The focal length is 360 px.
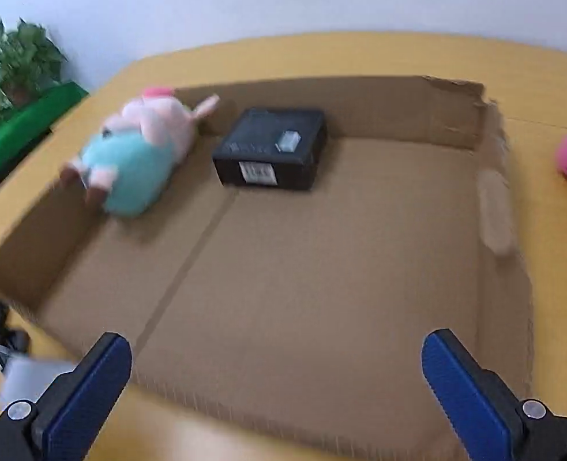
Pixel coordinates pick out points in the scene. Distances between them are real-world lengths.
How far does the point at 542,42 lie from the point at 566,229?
62.7cm

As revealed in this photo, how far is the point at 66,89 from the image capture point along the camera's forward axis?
42.15 inches

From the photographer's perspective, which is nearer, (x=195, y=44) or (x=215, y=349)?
(x=215, y=349)

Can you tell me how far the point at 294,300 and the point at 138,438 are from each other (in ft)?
0.548

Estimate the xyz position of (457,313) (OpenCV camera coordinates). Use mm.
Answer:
(130, 62, 239)

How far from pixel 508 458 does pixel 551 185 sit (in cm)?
36.9

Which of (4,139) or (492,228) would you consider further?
(4,139)

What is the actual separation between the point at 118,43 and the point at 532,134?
112.3cm

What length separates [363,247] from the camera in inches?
11.78

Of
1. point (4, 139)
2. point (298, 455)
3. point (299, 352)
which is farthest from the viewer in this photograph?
point (4, 139)

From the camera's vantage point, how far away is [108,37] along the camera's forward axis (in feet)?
3.026

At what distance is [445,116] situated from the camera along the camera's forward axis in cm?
35.2

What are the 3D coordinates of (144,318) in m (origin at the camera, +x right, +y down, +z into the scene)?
(-0.122, 0.078, 0.290)

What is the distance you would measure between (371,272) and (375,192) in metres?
0.095

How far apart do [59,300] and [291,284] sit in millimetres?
251

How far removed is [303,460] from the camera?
0.197 meters

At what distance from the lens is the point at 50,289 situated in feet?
1.099

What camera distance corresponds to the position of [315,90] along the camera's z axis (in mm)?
388

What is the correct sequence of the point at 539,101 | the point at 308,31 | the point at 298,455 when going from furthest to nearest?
1. the point at 308,31
2. the point at 539,101
3. the point at 298,455

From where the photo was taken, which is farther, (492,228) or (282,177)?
(282,177)

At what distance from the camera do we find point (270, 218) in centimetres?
34.5

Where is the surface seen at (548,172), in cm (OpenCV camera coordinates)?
(30.4, -6.7, 32.2)

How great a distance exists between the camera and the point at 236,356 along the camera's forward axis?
0.827 ft
